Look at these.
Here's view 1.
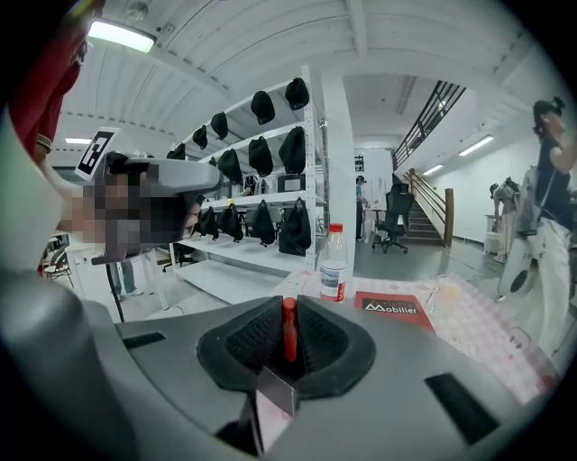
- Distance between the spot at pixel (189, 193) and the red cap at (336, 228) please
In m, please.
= 0.28
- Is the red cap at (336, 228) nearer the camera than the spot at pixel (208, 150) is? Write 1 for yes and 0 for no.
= 1
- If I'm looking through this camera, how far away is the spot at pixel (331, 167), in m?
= 1.02
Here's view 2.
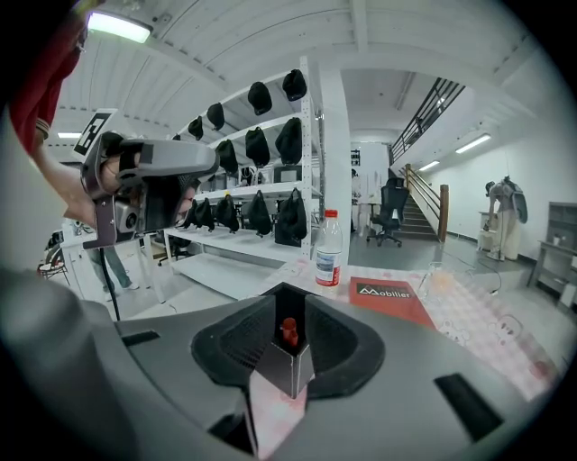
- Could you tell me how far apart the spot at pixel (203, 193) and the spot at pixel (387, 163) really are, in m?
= 3.44
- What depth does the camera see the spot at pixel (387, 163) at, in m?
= 2.47
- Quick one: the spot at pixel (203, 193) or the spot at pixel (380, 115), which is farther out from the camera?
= spot at pixel (380, 115)
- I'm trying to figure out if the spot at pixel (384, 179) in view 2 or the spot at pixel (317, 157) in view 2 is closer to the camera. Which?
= spot at pixel (317, 157) in view 2
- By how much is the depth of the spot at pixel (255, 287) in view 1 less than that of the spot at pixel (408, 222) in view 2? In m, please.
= 1.26
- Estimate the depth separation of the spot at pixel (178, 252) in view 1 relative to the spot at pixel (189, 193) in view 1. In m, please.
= 1.96
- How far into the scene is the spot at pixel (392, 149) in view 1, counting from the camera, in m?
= 4.56
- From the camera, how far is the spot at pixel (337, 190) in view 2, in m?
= 1.04
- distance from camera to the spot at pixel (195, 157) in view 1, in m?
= 1.59
